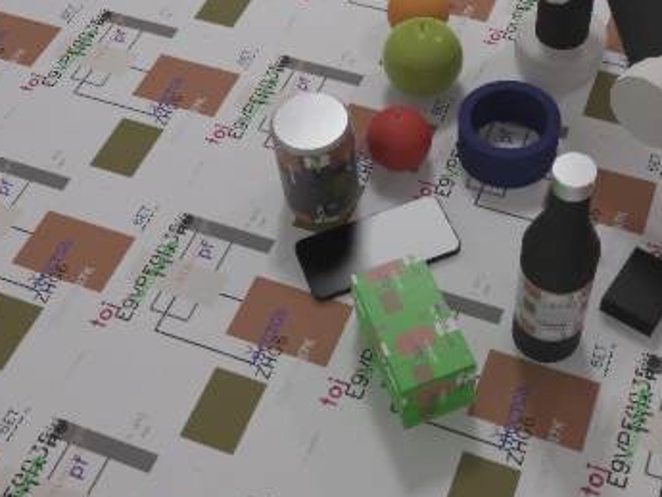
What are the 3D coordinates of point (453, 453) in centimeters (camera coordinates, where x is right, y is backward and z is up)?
(10.0, -79.0, -16.7)

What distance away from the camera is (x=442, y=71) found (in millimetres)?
954

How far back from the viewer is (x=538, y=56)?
3.215ft

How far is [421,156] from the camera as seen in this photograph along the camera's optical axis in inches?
36.41

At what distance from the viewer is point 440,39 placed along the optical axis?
0.95 meters

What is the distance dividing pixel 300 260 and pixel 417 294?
0.488ft

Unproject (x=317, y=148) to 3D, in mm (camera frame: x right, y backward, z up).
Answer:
(-12, -840, 87)

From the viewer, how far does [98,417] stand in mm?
841

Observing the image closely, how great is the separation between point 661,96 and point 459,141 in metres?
0.22

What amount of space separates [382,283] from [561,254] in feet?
0.54

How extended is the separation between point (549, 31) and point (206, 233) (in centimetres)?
40.1

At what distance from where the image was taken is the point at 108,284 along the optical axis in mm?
915

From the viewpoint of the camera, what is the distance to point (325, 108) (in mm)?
865

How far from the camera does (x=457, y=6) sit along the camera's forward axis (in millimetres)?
1080

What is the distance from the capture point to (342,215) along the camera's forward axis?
92.6 centimetres

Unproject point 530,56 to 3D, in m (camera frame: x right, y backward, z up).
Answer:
(0.207, -0.985, 0.199)
